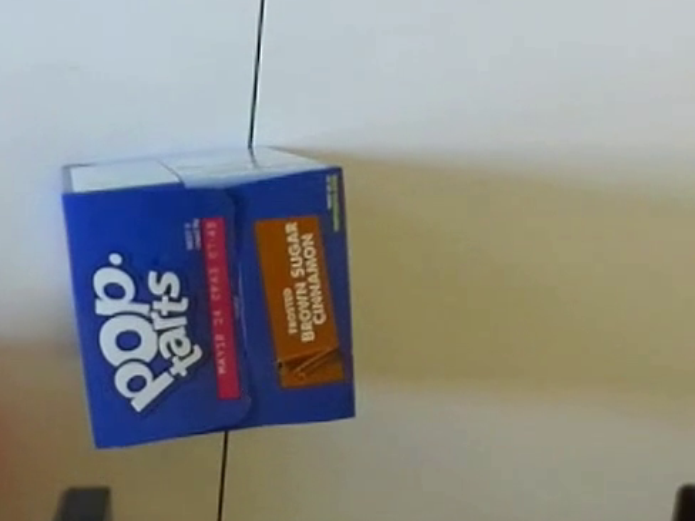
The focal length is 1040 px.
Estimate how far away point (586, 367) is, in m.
0.534
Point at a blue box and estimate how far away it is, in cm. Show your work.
Position in the image: (210, 229)
Edge pixels: (75, 308), (347, 283)
Size in the image = √((347 - 75)² + (308 - 283)²) = 273 px
Physical size ≈ 9.4 cm
Depth = focal length · physical size / size in the image = 1040 · 9.4 / 273 = 35.8 cm
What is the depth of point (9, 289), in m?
0.484
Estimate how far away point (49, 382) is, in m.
0.499
